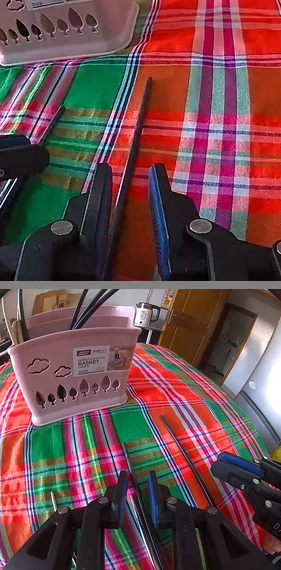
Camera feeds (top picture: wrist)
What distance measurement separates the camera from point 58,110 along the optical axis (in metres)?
0.205

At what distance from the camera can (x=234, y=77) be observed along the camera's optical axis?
0.192 m

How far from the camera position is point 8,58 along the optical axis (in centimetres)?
26.0

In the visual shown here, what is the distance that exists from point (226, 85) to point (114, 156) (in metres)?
0.090

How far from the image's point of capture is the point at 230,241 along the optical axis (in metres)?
0.076

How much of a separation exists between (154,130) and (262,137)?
2.66 inches

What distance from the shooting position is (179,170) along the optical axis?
16.0 cm

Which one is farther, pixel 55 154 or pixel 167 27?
pixel 167 27

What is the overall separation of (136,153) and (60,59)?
0.136m

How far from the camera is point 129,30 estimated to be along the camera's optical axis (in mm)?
248

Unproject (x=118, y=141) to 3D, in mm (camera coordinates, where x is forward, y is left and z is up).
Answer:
(181, 14, -1)

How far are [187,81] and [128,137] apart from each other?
6.0cm

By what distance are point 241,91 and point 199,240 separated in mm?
133

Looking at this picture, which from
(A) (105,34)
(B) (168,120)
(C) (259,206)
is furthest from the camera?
(A) (105,34)

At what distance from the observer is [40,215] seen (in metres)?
0.159

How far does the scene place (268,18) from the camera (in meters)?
0.227

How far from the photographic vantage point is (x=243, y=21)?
0.230 meters

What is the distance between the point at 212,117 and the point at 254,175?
1.89 inches

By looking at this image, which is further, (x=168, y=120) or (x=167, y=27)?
(x=167, y=27)

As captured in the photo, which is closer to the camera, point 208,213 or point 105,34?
point 208,213

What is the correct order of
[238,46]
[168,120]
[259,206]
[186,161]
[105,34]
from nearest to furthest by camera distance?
[259,206], [186,161], [168,120], [238,46], [105,34]

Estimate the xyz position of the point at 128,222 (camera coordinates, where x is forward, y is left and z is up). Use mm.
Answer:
(148, 6, -44)

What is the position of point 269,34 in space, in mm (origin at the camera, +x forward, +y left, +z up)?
(213, -112, 87)
